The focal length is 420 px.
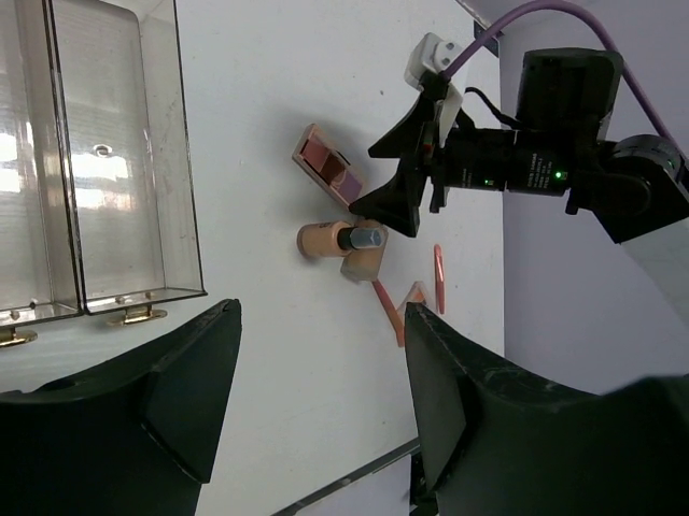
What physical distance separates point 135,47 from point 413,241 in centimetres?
41.2

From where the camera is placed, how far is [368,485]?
20.81 inches

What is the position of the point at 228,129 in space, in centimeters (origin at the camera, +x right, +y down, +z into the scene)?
(-10.0, -12.3, 39.1)

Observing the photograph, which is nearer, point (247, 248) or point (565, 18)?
point (247, 248)

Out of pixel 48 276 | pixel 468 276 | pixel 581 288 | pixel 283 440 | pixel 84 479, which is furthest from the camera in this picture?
pixel 581 288

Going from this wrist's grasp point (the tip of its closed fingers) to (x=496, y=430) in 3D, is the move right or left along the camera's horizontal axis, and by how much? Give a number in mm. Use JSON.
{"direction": "right", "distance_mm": 29}

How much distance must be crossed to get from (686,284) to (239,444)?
16.03 inches

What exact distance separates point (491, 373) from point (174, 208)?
0.962 ft

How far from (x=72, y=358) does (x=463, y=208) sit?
0.606m

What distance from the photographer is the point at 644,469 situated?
0.037 metres

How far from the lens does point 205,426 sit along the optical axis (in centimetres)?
11.0

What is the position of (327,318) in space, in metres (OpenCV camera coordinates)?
(-0.010, 0.065, 0.483)

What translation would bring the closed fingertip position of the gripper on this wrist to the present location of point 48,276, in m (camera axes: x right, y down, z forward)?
(-0.193, -0.007, 0.139)

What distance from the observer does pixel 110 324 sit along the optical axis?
289mm

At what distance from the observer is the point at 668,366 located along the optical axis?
70.3cm

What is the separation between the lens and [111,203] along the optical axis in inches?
12.50

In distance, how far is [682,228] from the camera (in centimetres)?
31.3

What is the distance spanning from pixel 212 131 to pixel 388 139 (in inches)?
7.66

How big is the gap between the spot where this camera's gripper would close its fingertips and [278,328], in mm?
292

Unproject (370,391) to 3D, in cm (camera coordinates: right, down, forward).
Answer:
(4.4, 16.6, 53.9)

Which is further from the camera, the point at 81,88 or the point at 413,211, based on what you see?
the point at 413,211

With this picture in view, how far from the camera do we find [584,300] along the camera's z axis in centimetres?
78.4

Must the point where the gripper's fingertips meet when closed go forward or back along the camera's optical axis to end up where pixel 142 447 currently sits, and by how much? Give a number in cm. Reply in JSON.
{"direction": "back", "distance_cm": 7.4}

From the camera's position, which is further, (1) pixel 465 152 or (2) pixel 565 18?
(2) pixel 565 18

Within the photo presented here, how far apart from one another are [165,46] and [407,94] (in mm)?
379

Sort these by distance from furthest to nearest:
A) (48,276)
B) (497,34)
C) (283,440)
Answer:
(497,34)
(283,440)
(48,276)

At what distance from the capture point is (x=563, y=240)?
2.641 ft
